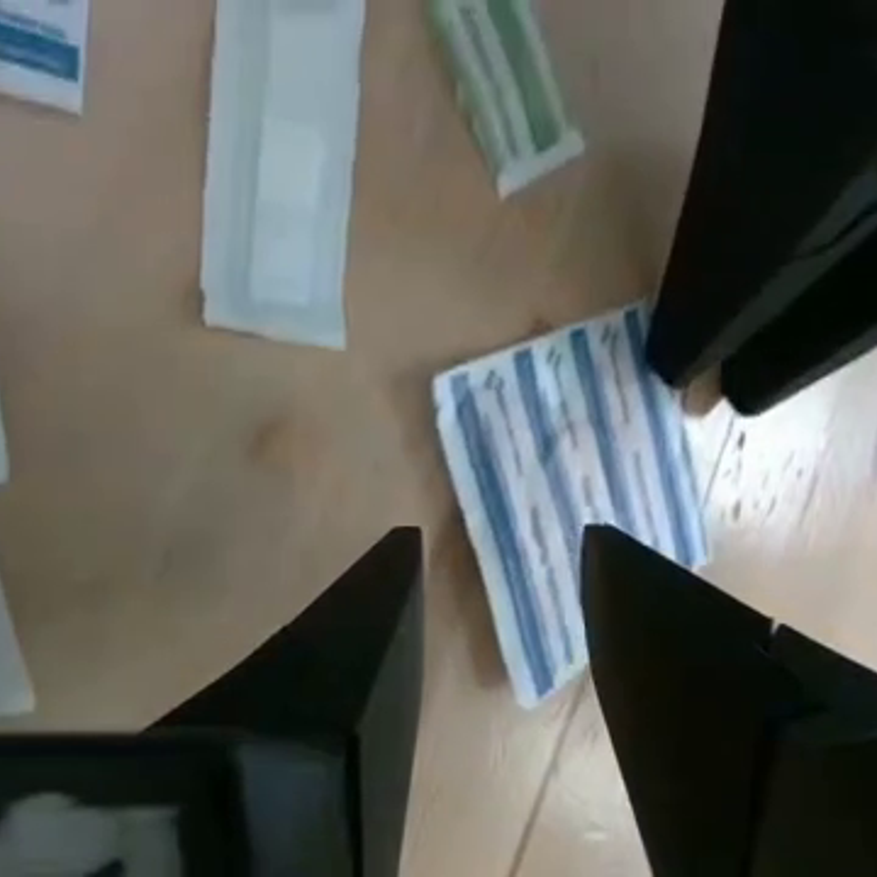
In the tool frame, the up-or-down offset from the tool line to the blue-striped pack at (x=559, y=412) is 0.8 centimetres up.
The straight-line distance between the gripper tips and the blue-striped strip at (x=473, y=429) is 3.2 centimetres.
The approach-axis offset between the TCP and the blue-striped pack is 4.2 centimetres.
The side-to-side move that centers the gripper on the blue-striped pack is 1.0 centimetres to the right.
